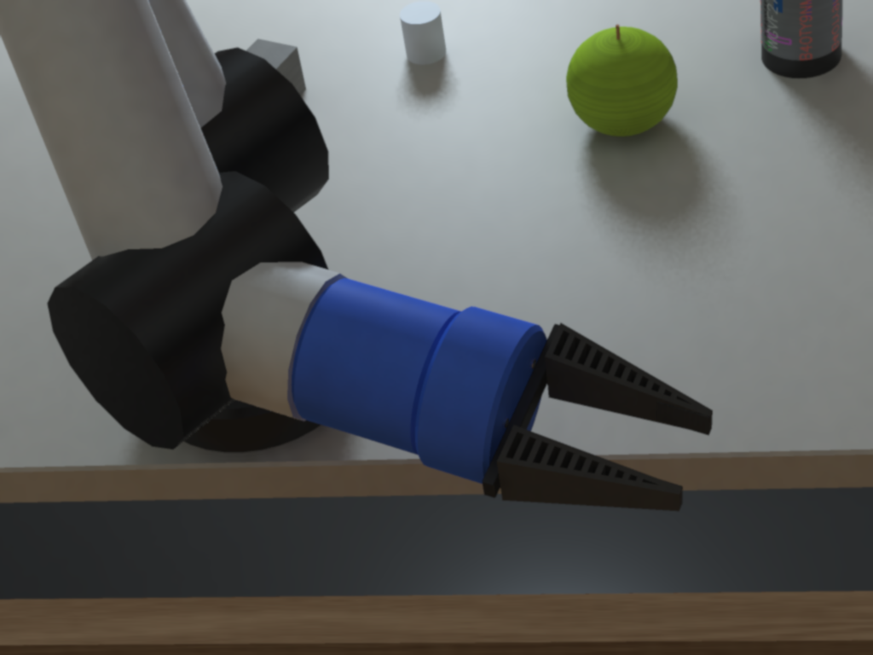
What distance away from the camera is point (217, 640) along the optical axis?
2.079 feet

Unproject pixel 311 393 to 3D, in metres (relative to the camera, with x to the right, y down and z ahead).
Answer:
(-0.058, 0.031, 0.872)

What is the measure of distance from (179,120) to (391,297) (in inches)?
5.30

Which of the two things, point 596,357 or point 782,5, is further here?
point 782,5

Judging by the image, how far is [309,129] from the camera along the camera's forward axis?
3.291 feet

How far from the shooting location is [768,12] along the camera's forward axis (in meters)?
1.25

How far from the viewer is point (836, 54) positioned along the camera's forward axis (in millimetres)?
1273

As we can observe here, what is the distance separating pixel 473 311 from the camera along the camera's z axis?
0.87 meters

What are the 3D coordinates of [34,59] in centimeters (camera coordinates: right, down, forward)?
(-19.1, -12.7, 89.4)

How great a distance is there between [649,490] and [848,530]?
3.573 feet

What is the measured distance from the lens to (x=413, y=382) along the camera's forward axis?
85.2 cm

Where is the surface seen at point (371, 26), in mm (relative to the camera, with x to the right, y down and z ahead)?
(-48, -223, 1391)

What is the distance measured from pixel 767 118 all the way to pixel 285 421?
0.40 meters

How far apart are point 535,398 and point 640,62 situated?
400 mm

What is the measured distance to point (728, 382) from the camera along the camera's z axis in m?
1.07

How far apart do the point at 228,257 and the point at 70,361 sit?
0.11 metres

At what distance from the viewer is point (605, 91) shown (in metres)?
1.21

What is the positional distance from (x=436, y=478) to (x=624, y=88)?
0.991 ft

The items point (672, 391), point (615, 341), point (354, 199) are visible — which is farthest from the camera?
point (354, 199)

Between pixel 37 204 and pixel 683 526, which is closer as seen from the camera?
pixel 37 204

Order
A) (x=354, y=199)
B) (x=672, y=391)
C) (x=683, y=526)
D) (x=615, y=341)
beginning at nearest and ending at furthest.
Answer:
(x=672, y=391), (x=615, y=341), (x=354, y=199), (x=683, y=526)

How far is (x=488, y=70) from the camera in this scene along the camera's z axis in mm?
1329

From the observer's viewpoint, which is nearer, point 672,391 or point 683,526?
point 672,391
